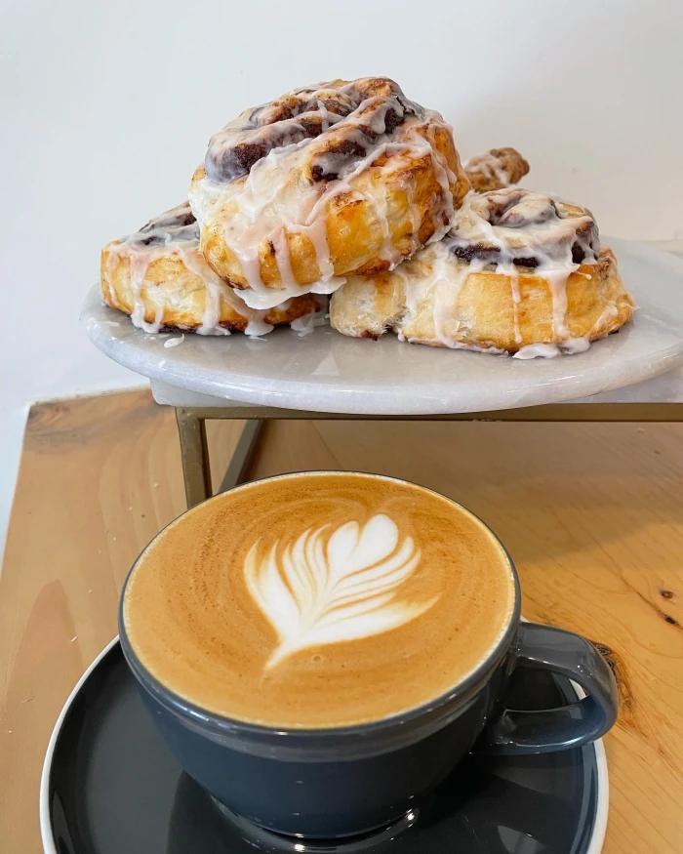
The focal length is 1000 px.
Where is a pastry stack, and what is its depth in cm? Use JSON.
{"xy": [367, 237], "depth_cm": 36.0}
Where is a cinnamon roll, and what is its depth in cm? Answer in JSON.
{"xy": [497, 284], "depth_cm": 36.5}
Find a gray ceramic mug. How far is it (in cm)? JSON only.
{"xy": [384, 747], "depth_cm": 23.0}
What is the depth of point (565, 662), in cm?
24.8
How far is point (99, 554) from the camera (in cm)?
42.1
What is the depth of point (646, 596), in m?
0.38
